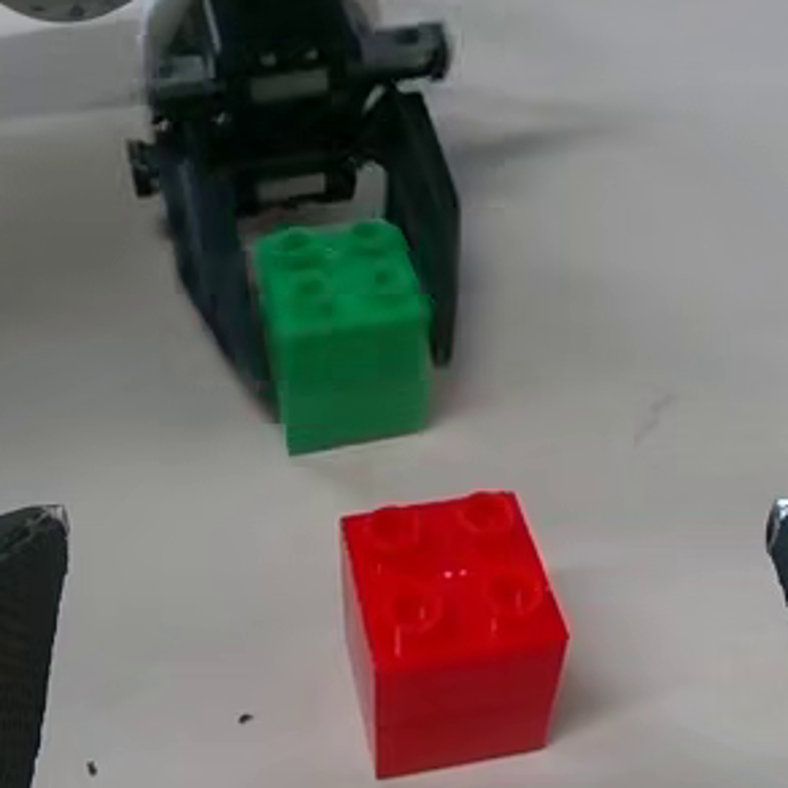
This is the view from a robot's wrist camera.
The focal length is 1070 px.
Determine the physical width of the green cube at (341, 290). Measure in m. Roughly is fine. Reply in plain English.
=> 0.03 m or so.
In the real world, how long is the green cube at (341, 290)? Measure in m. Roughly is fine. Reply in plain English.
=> around 0.05 m
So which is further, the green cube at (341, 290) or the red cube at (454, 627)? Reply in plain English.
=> The green cube is the farther one.
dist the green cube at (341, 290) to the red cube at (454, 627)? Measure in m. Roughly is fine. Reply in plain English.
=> About 0.08 m, straight-line.
